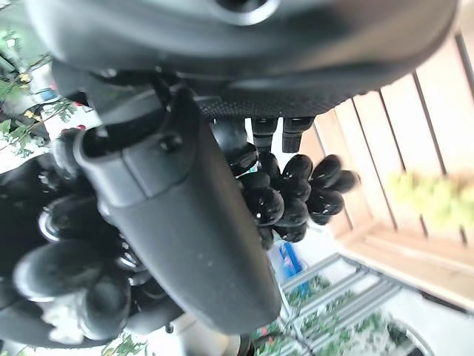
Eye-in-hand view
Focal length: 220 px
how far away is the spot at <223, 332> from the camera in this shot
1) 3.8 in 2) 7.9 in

1) 3.8 in

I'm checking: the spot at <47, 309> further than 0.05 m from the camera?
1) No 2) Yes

2) Yes

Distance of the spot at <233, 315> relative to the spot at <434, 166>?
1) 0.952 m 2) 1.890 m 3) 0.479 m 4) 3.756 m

3) 0.479 m

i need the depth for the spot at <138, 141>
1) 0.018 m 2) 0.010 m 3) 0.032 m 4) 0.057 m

4) 0.057 m

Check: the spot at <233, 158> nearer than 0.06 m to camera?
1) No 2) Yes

1) No

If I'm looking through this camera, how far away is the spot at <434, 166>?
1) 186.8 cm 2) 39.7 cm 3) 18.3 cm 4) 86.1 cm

2) 39.7 cm

